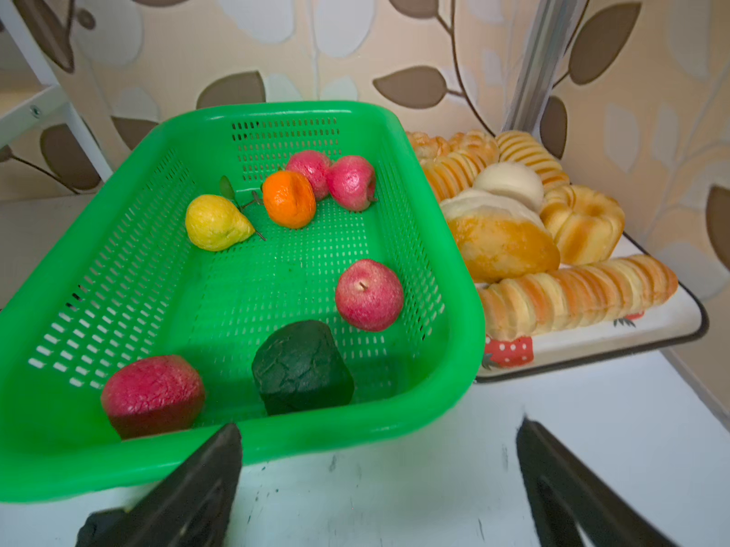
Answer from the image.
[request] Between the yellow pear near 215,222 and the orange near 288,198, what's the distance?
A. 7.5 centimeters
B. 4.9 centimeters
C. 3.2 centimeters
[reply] A
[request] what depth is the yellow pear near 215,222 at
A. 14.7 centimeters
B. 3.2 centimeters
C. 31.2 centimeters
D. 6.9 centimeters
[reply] C
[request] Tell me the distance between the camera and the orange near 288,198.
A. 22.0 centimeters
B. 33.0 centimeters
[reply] B
